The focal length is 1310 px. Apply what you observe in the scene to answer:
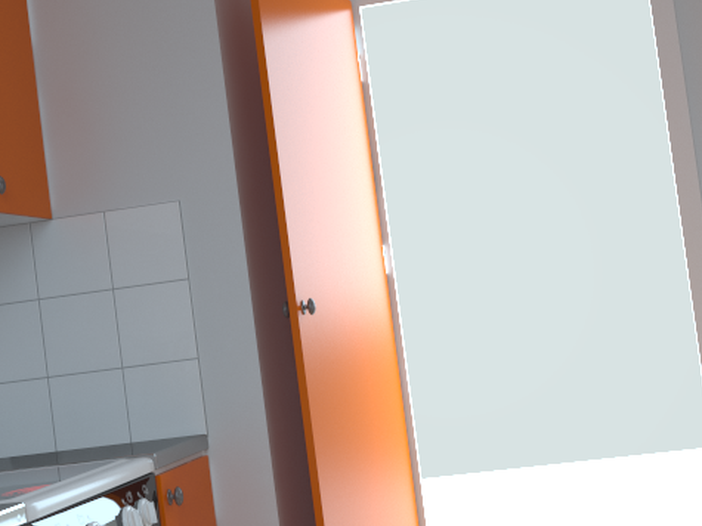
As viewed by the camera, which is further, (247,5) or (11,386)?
(247,5)

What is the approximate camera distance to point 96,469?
2.51 metres

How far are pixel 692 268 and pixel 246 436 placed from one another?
1.45m

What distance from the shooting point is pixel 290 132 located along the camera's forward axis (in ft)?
10.3

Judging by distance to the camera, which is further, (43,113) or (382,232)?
(382,232)

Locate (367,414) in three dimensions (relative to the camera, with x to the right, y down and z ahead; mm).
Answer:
(44, 400, 3465)

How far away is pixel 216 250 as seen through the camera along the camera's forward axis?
121 inches

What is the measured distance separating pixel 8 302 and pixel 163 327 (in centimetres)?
39

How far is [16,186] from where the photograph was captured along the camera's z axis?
2.97 m

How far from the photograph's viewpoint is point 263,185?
10.9ft

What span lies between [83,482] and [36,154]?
101 centimetres

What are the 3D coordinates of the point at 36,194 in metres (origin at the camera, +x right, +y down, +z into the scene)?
(-0.73, -0.16, 3.06)

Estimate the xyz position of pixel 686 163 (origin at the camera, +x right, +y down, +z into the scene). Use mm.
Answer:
(965, -287, 3736)

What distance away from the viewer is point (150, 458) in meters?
2.69

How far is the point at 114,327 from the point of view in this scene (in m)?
3.11

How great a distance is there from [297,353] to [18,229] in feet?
2.45

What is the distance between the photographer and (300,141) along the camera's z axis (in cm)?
322

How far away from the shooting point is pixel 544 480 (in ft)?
50.6

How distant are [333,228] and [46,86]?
2.61ft

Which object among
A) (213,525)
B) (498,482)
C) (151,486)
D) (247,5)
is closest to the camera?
(151,486)

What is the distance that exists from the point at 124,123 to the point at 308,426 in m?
0.84

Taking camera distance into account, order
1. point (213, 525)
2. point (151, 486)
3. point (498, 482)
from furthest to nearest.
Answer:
1. point (498, 482)
2. point (213, 525)
3. point (151, 486)
